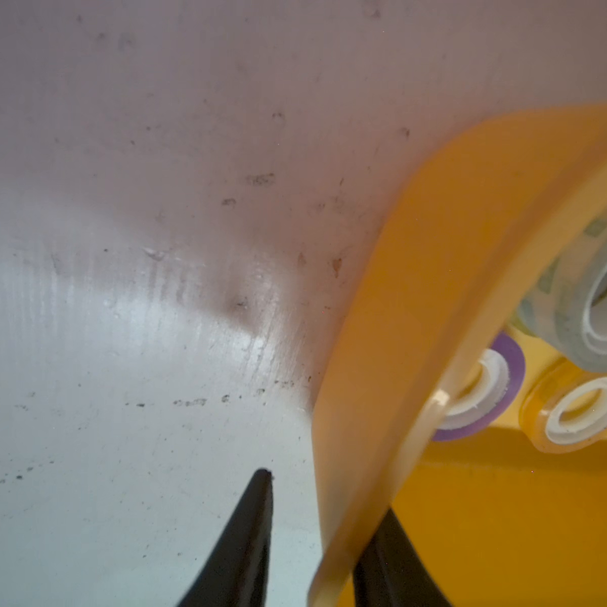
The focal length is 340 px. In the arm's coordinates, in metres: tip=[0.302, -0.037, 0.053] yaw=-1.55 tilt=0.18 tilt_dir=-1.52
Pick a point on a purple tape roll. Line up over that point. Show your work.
Purple tape roll: pixel (505, 346)
Spot straight below the gripper: (307, 492)
Gap right in the picture ~ 0.083 m
Gap up in the picture ~ 0.013 m
Picture right, in the arm's axes = (cos(yaw), sin(yaw)) = (cos(-1.55), sin(-1.55)) = (0.021, -1.000)
Picture up, in the arm's axes = (-sin(yaw), cos(yaw)) = (1.000, 0.021)
Move = gap right * picture right + gap up * picture up = 0.083 * (0.021, -1.000) + 0.013 * (1.000, 0.021) = (0.015, -0.083) m
Goal = tip + move = (0.302, -0.037) + (0.015, -0.083) = (0.317, -0.120) m
Length of the move = sqrt(0.015**2 + (-0.083)**2) = 0.084 m
Already lined up (within 0.02 m)? 0.084 >= 0.02, so no
